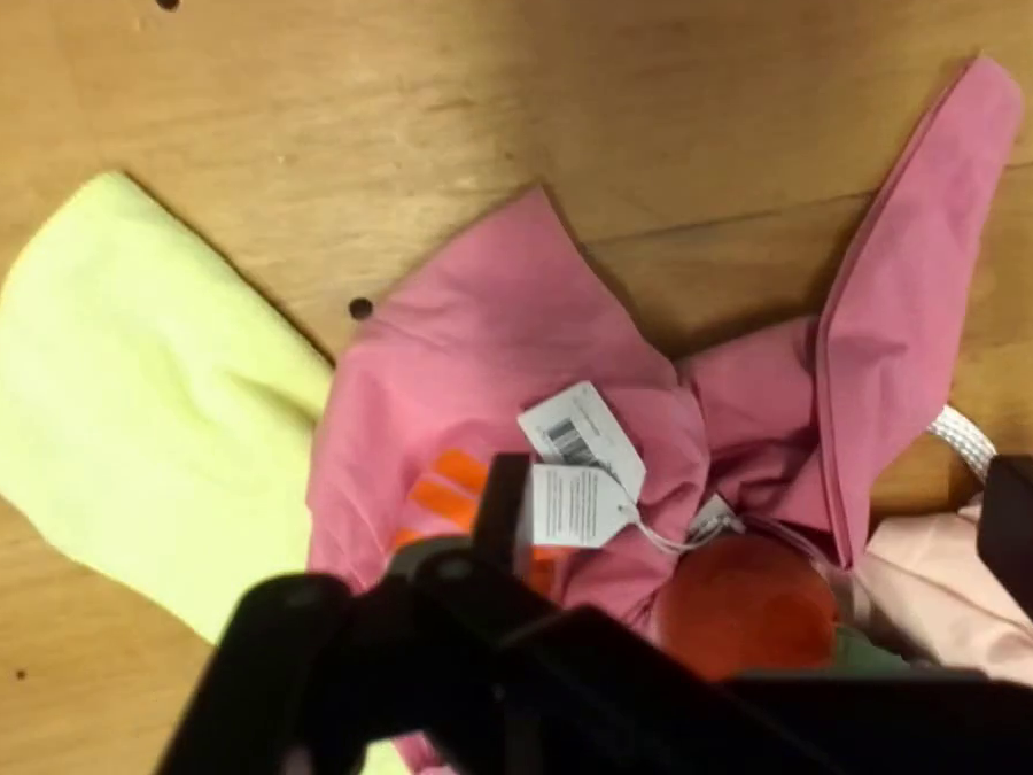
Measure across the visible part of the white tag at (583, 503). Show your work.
True size ≈ 3.0 cm
Edge pixels: (581, 547), (585, 466)
Size in pixels = √((585 − 581)² + (547 − 466)²) = 81 px
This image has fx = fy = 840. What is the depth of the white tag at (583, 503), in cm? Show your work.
Distance = focal length × true size ÷ size in pixels = 840 × 3.0 ÷ 81 = 31.1 cm
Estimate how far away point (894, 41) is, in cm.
32.8
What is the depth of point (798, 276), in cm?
34.9
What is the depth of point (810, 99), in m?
0.331
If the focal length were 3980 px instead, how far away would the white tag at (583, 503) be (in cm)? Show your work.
Distance = focal length × true size ÷ size in pixels = 3980 × 3.0 ÷ 81 = 147.4 cm
